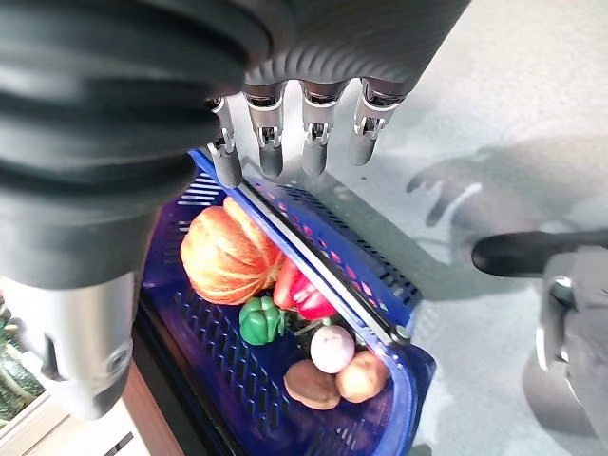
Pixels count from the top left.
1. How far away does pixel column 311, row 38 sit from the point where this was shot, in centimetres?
About 7.5 cm.
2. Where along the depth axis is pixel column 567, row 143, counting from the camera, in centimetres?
About 47.9 cm.
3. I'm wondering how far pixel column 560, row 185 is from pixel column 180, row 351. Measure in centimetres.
About 67.0 cm.
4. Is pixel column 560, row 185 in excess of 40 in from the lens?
No.
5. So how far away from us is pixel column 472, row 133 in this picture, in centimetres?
About 54.6 cm.
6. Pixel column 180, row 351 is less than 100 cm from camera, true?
Yes.
